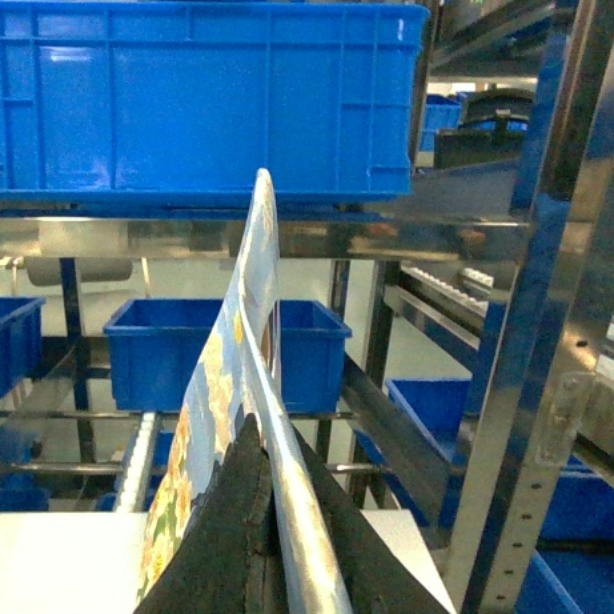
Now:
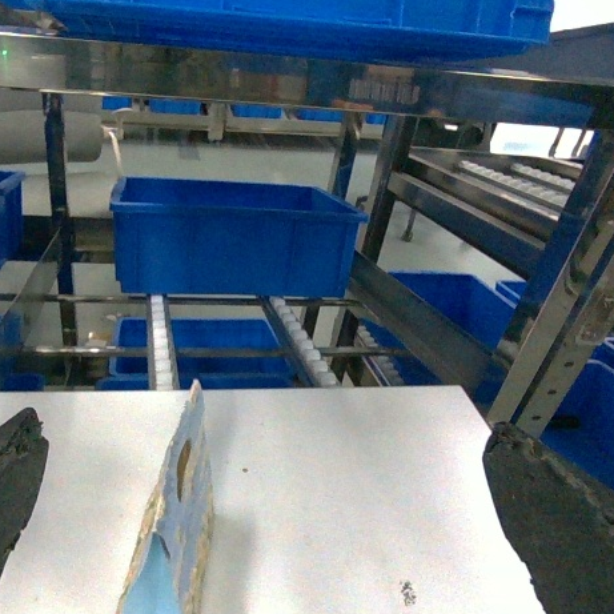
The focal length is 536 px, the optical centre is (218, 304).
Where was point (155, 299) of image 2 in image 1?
[146, 416]
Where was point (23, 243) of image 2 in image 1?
[43, 361]
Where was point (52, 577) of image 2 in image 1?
out of view
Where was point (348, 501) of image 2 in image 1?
out of view
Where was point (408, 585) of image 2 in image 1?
out of view
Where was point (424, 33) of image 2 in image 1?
[287, 196]
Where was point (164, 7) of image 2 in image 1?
[65, 191]
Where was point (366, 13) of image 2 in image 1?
[237, 183]
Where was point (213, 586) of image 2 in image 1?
out of view
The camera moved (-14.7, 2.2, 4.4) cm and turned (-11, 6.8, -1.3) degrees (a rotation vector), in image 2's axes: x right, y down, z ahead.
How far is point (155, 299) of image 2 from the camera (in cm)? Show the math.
Same point in image 1: (146, 416)
Lens distortion: small
Without the rotation = (146, 416) rotated by (11, -6.8, 1.3) degrees = (81, 310)
Parallax in x = 81 - 155 = -74 px
Pixels from centre = 81 - 218 = -137 px
Depth = (focal length · move right - pixels from centre · move ahead) / parallax = (536 · (-14.7) - (-137) · 4.4) / (-74) = (-7879.2 - (-602.8)) / (-74) = -7276.4 / (-74) = 98.3 cm
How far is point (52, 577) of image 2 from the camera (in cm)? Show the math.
Same point in image 1: out of view, so can't triangulate
Depth ≈ 40.4 cm
